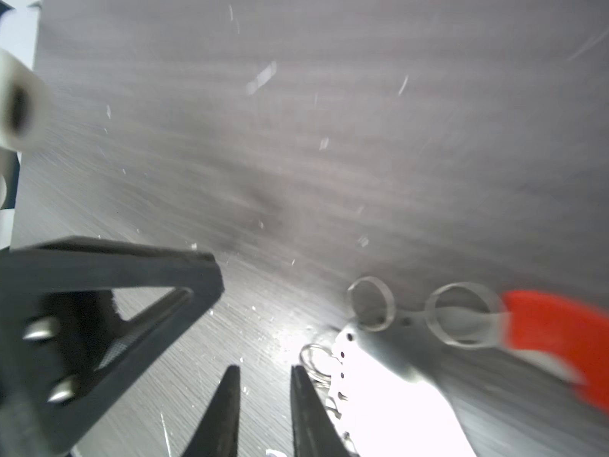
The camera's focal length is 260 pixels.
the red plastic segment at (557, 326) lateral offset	right 4.0 in
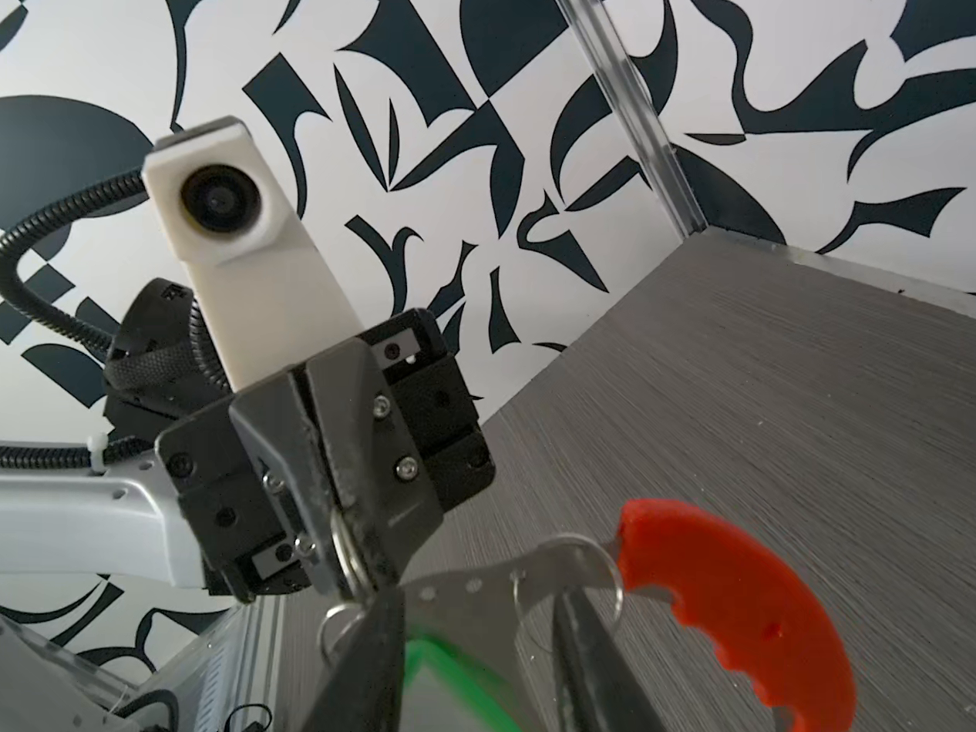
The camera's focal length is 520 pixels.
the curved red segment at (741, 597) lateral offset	right 2.0 in
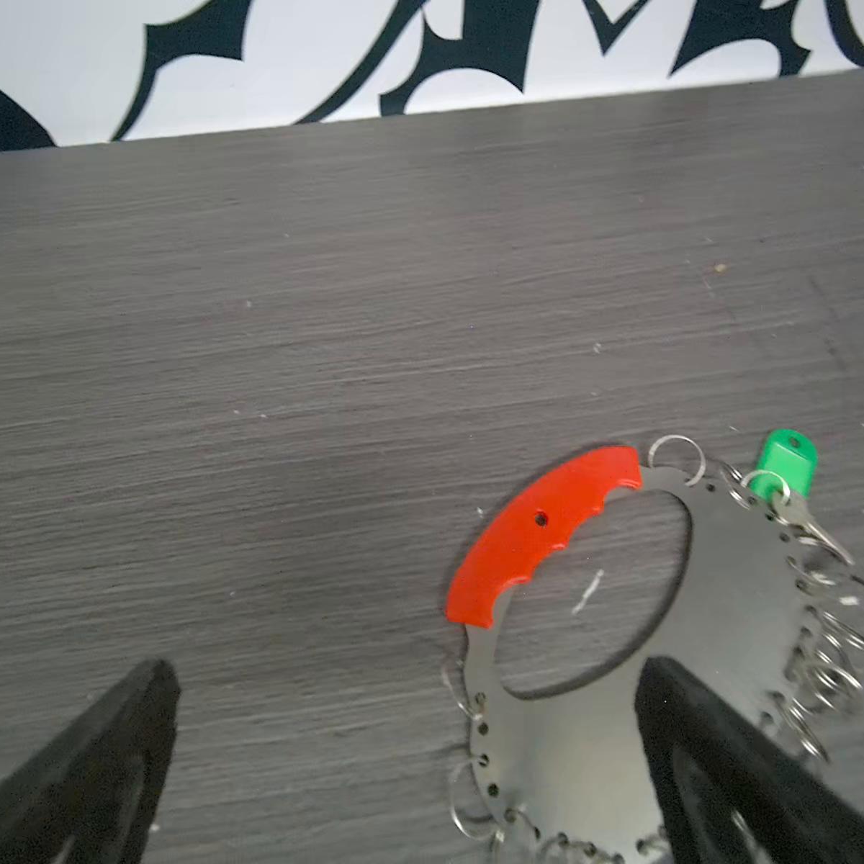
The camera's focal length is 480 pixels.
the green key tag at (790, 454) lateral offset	right 7.5 in
